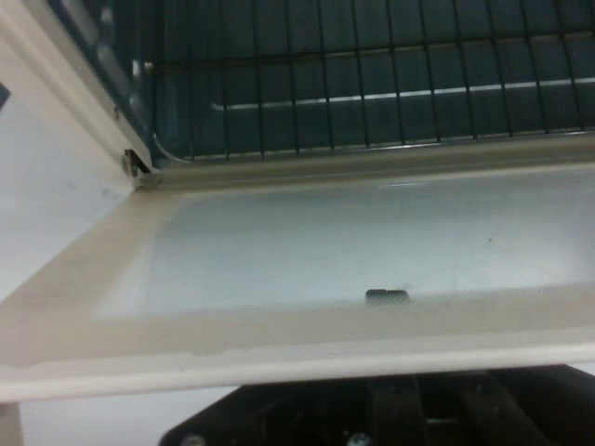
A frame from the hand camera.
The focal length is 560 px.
For this photo, is the spot at pixel <3, 55> or the spot at pixel <401, 37> closer to the camera? Reply in plain English.
Answer: The spot at pixel <3, 55> is closer to the camera.
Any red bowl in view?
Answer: No
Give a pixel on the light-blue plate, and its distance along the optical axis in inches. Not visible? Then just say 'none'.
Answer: none
Say the depth of the spot at pixel <184, 66>. Reply in plain English.
Answer: 16.1 inches or so.
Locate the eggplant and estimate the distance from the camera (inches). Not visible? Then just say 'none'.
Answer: none
At which pixel can you see the rack, and how far away, in inches? Not visible? Then just say 'none'.
Answer: <372, 84>, 16.1 inches
